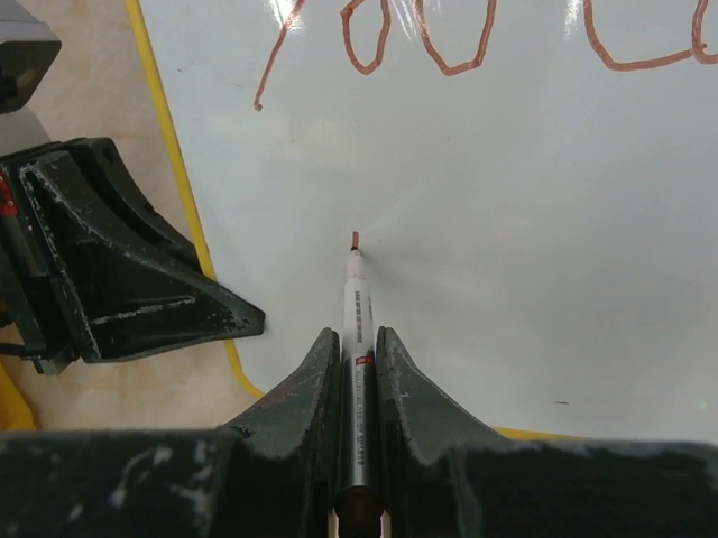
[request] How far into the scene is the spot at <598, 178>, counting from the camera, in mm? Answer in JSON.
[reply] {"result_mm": 173}
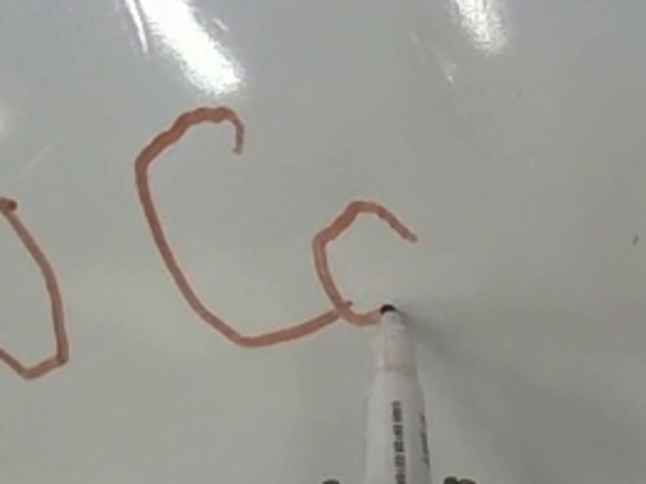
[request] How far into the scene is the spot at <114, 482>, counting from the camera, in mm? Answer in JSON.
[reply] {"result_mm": 247}
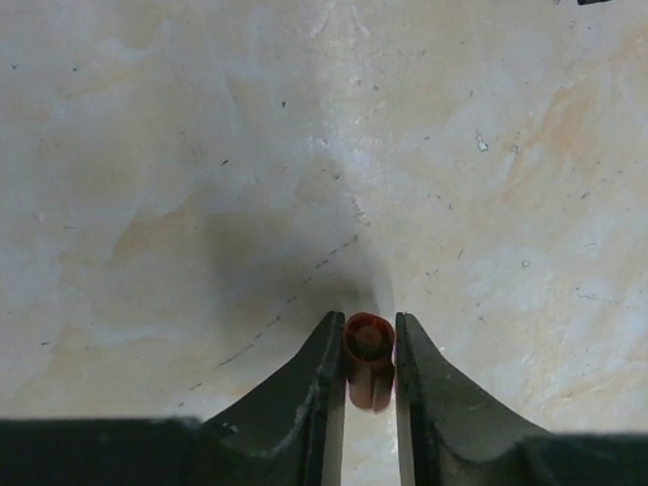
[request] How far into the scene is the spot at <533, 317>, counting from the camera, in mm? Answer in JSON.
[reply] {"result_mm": 182}
